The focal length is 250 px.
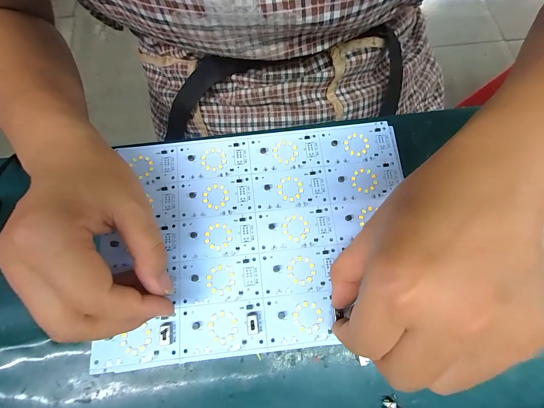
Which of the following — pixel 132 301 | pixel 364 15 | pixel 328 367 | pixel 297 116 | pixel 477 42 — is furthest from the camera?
pixel 477 42

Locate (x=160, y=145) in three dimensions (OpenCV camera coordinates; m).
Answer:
(-0.094, -0.050, 0.213)

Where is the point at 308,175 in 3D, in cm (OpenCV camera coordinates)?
(3.0, -2.3, 20.6)

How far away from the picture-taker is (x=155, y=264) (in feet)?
0.51

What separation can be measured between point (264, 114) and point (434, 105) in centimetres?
24.3

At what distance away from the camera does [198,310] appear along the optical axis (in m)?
0.18

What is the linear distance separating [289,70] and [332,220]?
0.476ft

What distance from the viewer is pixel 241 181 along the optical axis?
20.5 cm

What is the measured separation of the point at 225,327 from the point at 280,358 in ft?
0.17

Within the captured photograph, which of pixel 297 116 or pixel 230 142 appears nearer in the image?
pixel 230 142

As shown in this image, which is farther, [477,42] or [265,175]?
[477,42]

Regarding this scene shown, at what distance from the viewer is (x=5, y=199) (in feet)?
0.74

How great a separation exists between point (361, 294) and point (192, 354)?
0.12 meters

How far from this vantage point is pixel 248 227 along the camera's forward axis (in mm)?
196

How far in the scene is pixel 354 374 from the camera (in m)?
0.19

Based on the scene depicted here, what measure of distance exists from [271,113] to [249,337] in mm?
203

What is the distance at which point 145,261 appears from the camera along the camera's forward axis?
0.499ft

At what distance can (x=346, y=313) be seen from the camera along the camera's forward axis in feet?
0.56

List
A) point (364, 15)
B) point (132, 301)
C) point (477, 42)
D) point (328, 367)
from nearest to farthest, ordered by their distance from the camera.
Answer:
point (132, 301) → point (364, 15) → point (328, 367) → point (477, 42)

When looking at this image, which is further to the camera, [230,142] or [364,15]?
[230,142]

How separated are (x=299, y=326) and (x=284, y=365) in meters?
0.04

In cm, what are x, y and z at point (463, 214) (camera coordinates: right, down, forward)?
(8.3, 0.4, 11.0)

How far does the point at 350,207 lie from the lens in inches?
7.85
